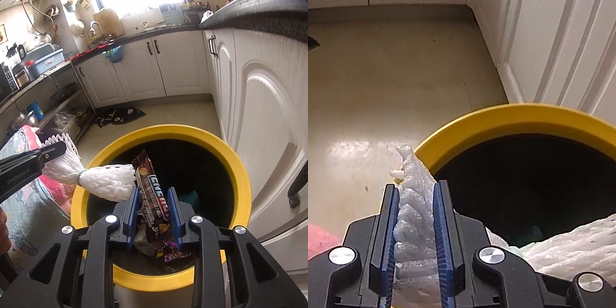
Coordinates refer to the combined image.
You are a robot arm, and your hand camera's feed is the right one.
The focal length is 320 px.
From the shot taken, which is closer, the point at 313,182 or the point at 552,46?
the point at 552,46

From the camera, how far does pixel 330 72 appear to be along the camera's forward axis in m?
1.06

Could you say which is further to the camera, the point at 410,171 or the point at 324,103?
the point at 324,103

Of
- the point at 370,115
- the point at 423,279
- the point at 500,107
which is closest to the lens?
the point at 423,279

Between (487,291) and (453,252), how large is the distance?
1.5cm

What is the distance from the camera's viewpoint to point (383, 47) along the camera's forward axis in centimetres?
118.1

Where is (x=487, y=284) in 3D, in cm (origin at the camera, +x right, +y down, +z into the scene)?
(0.7, 3.3, 7.7)

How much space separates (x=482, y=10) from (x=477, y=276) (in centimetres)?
115.4

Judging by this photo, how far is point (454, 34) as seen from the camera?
4.202 ft

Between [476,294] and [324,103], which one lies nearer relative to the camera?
[476,294]

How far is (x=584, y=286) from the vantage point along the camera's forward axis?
7.2cm

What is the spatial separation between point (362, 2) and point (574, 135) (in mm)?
1191

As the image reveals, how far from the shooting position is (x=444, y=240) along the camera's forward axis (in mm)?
89

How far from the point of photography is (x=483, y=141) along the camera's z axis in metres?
0.28

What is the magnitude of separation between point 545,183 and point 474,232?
255 millimetres

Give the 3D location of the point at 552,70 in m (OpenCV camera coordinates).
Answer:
(0.189, -0.166, 0.625)

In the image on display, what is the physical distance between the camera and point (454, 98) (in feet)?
3.47

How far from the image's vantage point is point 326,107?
3.141ft

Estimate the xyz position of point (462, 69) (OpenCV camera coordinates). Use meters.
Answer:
(0.004, -0.307, 1.148)

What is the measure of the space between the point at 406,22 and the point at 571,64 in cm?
96.7

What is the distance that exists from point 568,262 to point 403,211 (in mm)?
78

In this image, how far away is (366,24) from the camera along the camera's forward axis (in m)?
1.27

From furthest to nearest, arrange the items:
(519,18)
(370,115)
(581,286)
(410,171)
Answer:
1. (370,115)
2. (519,18)
3. (410,171)
4. (581,286)
